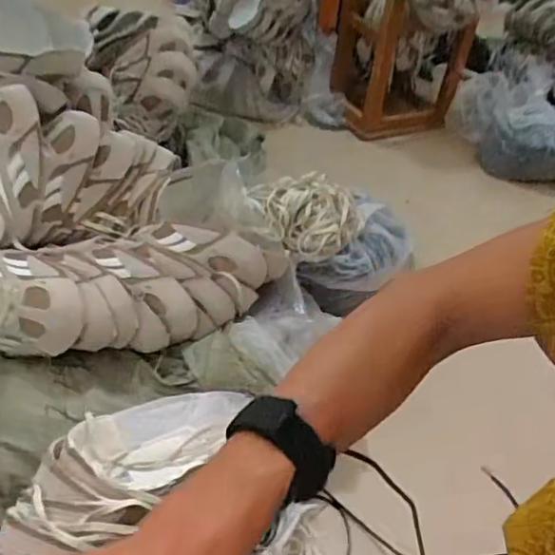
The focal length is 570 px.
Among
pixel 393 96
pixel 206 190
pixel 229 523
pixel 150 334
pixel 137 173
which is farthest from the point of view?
pixel 393 96

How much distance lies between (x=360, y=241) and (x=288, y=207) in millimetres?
135

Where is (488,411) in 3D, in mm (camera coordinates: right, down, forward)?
(302, 191, 813)

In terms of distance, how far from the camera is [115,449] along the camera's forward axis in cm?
69.4

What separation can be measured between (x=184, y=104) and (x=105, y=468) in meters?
0.85

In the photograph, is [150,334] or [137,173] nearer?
[150,334]

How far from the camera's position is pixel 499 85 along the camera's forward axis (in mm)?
1748

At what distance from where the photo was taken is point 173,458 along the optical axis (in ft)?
2.27

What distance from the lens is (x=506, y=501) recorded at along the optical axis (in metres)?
0.80

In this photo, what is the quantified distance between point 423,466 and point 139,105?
871mm

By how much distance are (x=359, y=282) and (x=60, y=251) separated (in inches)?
18.46

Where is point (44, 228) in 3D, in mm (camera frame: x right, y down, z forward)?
(-349, -73, 850)

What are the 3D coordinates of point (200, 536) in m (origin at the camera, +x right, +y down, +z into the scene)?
(-0.036, 0.121, 0.265)

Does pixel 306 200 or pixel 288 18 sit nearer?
pixel 306 200

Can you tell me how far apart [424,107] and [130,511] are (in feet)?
4.68

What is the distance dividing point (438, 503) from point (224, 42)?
1.28 metres

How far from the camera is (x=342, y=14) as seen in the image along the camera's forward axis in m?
1.92

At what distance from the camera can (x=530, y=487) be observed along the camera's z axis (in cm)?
80.0

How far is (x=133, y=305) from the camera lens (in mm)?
750

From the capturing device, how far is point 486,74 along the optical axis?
1.73 m

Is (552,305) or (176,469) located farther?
(176,469)

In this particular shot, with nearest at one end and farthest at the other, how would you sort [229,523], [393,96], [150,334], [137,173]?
[229,523] < [150,334] < [137,173] < [393,96]

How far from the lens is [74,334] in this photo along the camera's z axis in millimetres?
717
